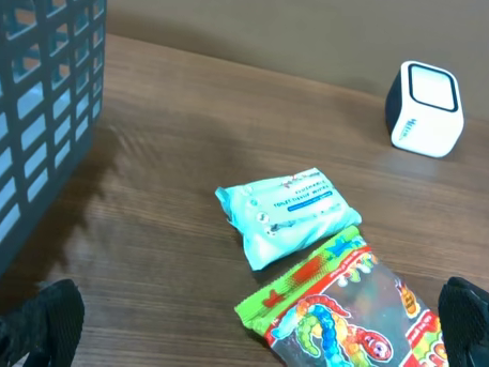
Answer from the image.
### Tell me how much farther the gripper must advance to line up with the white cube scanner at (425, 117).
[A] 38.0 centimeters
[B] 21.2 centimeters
[A] 38.0 centimeters

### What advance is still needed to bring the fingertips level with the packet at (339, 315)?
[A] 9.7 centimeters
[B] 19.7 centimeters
[A] 9.7 centimeters

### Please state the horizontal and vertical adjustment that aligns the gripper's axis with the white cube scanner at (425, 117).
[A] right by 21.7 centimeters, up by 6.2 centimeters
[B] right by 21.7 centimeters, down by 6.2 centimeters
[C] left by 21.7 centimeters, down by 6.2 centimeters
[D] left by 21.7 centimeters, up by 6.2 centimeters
[B] right by 21.7 centimeters, down by 6.2 centimeters

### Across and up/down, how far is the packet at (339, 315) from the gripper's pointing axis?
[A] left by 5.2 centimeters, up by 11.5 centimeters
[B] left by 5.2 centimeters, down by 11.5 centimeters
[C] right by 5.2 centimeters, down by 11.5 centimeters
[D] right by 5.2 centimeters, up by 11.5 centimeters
[C] right by 5.2 centimeters, down by 11.5 centimeters

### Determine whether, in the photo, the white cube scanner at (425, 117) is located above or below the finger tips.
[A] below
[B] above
[B] above

